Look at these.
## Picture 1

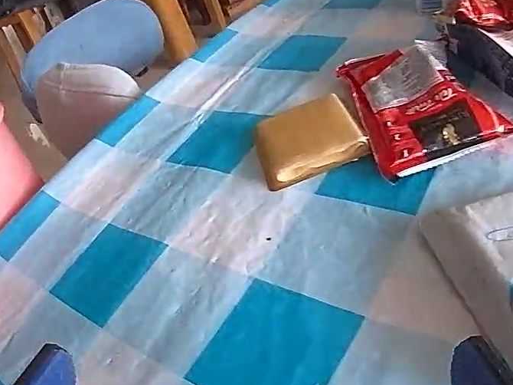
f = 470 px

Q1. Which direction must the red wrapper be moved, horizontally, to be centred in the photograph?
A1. Left.

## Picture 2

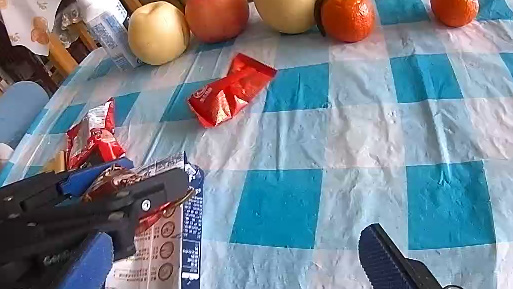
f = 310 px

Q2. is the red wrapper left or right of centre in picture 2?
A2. Left.

